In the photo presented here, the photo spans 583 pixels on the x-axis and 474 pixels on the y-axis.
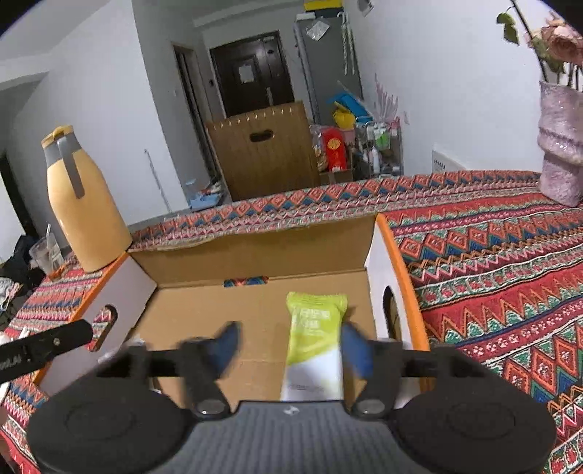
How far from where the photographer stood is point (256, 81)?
3734 mm

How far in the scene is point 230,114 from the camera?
4.053 meters

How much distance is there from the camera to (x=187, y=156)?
9.020 ft

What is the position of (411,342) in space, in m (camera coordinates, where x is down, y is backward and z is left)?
(0.048, -0.147, -0.071)

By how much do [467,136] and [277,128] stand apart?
77.5cm

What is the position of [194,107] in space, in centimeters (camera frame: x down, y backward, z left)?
(-205.6, -299.3, 129.6)

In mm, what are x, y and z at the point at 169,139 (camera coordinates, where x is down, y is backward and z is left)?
(-1245, -2330, 1247)

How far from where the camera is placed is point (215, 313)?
11.57 inches

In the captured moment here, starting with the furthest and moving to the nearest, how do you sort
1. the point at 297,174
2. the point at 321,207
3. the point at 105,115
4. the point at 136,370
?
1. the point at 105,115
2. the point at 297,174
3. the point at 321,207
4. the point at 136,370

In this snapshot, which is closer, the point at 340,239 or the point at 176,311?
the point at 340,239

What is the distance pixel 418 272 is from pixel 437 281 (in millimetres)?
25

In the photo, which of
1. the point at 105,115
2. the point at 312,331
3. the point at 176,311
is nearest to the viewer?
the point at 312,331

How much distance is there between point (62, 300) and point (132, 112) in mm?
2521

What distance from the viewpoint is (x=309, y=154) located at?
100.7 centimetres

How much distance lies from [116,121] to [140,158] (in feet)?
1.712

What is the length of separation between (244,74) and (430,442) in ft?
15.934

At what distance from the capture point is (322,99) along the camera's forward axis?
2.411m

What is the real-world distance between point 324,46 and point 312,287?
112.26 inches

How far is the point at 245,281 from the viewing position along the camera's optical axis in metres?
0.327

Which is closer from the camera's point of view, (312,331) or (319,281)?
(312,331)

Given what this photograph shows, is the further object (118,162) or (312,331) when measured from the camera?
(118,162)

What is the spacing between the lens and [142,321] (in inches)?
11.93

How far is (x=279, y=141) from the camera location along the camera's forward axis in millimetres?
970
